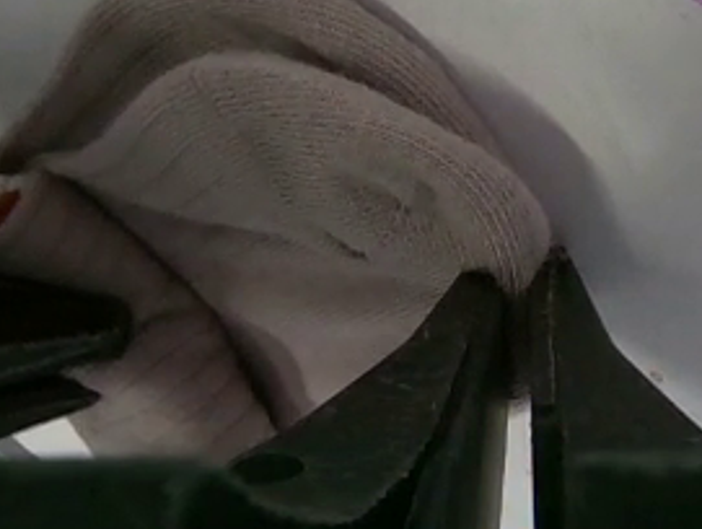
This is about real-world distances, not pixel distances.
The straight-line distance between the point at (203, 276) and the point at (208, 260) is 0.6 centimeters.
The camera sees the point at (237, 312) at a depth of 19.7 centimeters.
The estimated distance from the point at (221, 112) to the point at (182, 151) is 1.5 centimeters.
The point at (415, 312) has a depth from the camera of 16.5 centimeters.
